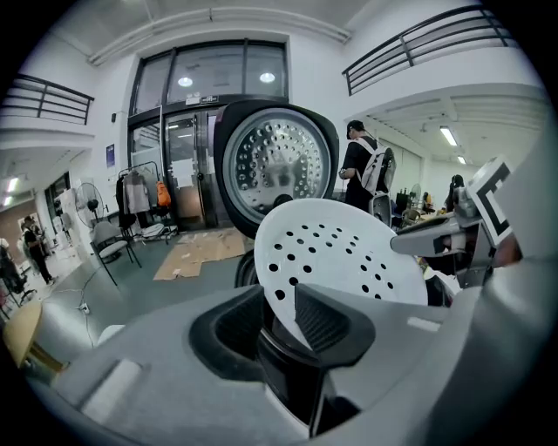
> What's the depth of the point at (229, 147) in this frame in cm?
Approximately 18.4 cm
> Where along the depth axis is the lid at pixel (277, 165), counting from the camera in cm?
Approximately 23.7 cm
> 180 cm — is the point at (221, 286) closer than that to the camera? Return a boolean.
True
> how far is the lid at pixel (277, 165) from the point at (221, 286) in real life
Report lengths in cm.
Approximately 140.2 cm
